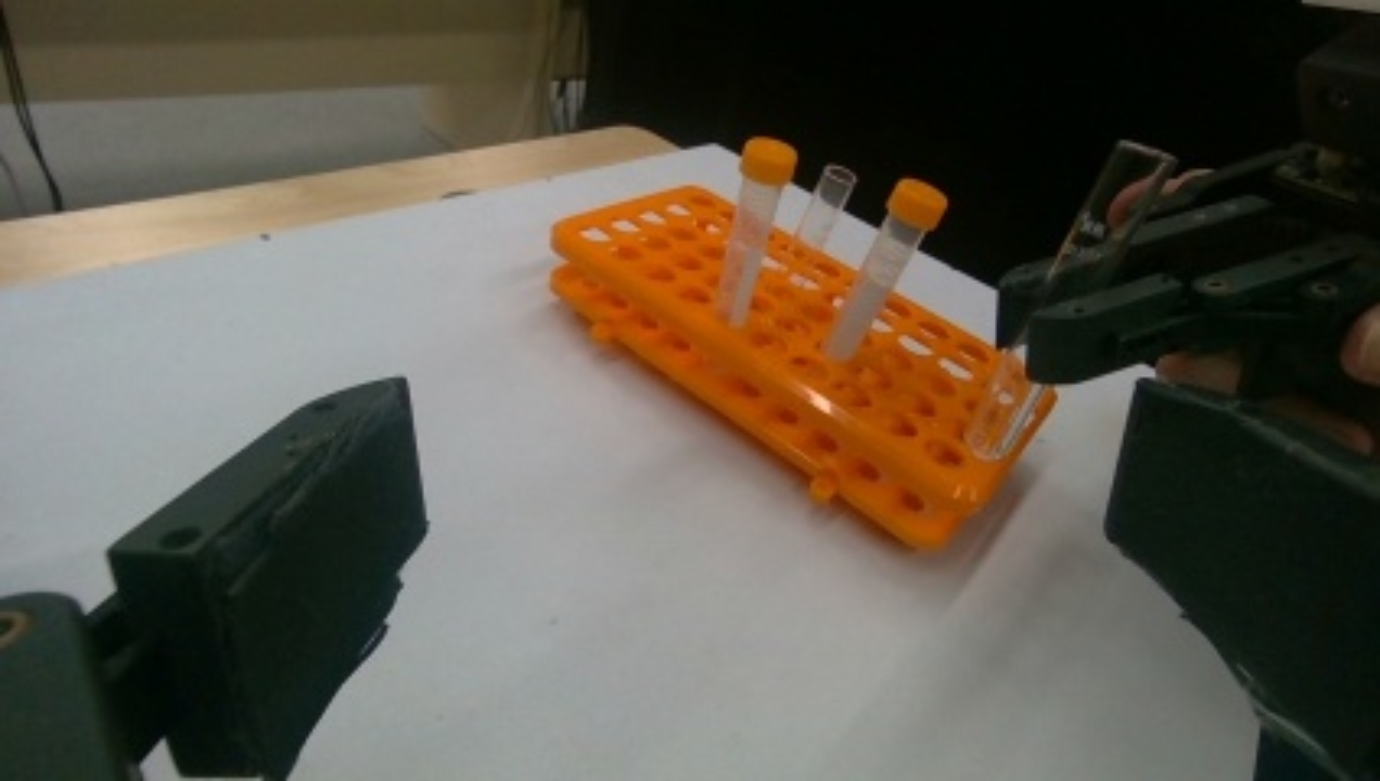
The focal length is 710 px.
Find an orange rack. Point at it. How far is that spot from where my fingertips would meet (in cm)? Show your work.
Where the fingertips would meet: at (752, 403), depth ≈ 11.2 cm
Orange rack: at (860, 418), depth ≈ 28.8 cm
Ahead = object depth - fingertip depth = 28.8 - 11.2 = 17.6 cm
Right of the fingertips ≈ 6.0 cm
Down from the fingertips ≈ 0.9 cm
Straight-line distance = √(ahead² + right² + down²) = √(17.6² + 6.0² + 0.9²) = 18.6 cm
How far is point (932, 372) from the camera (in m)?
0.330
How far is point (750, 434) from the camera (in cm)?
34.3
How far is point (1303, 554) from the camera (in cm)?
6.8
